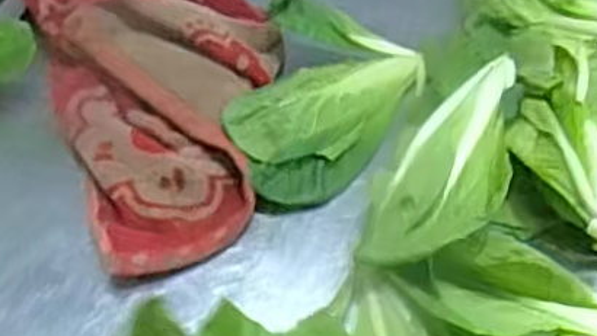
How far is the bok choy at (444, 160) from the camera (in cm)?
55.7
